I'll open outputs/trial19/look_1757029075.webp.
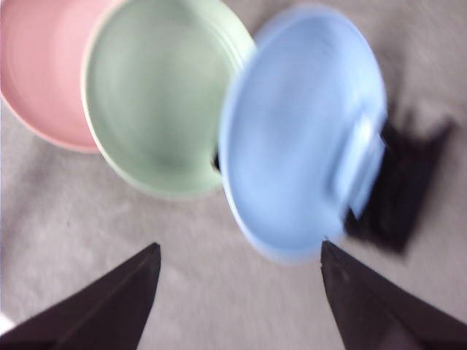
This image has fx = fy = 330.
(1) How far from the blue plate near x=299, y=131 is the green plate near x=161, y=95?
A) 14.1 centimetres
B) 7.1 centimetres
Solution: A
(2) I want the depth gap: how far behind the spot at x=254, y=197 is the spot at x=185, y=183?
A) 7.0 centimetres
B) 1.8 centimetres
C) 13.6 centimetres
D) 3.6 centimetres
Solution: A
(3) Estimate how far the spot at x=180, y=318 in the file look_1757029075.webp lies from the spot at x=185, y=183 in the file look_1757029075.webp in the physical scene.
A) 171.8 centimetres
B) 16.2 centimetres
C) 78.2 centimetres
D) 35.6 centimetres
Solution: B
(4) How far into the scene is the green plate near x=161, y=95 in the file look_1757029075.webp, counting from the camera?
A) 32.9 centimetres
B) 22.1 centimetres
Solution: A
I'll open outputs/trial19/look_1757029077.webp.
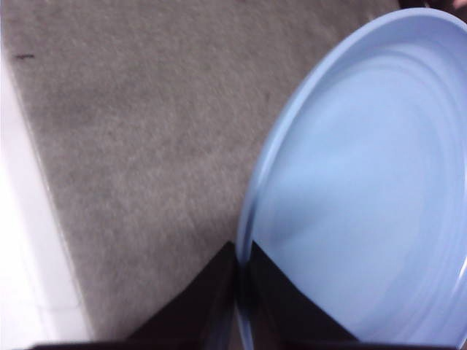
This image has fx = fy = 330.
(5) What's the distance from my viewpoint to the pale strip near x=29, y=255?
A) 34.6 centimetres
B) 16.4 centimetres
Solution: B
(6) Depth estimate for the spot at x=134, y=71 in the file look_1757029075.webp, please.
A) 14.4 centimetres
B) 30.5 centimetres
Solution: B
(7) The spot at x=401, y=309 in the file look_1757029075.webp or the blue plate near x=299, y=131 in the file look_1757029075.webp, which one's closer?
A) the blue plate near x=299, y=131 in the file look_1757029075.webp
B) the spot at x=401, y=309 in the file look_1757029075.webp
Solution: B
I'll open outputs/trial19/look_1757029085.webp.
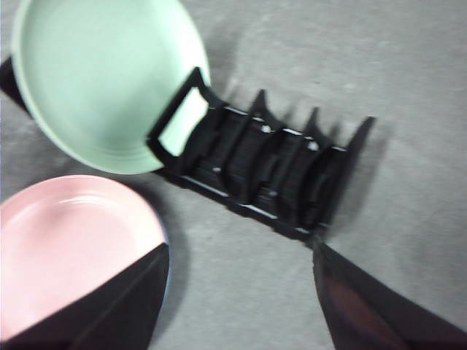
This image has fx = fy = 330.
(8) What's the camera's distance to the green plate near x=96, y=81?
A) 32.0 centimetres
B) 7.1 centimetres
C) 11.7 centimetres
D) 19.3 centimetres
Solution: A
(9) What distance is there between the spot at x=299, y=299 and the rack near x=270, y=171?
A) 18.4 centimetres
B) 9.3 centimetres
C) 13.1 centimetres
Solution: C
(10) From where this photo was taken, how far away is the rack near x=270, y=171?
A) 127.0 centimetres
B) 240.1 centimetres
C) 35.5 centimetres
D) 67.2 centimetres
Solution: C
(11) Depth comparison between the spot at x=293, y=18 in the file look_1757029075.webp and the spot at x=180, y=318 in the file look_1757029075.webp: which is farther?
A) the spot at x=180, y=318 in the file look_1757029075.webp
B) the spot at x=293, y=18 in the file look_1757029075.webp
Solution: A
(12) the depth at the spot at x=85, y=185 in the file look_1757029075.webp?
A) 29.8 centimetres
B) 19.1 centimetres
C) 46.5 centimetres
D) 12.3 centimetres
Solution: C
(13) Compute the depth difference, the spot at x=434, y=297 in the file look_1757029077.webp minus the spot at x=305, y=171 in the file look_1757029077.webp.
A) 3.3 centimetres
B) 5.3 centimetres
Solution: B
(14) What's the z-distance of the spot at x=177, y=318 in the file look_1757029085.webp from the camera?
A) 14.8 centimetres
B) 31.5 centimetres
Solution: B
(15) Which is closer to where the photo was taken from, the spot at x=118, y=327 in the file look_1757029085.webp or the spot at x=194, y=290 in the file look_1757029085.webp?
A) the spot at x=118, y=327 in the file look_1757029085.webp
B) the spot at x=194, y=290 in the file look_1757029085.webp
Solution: A
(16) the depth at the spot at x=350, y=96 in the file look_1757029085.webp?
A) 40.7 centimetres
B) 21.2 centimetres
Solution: A
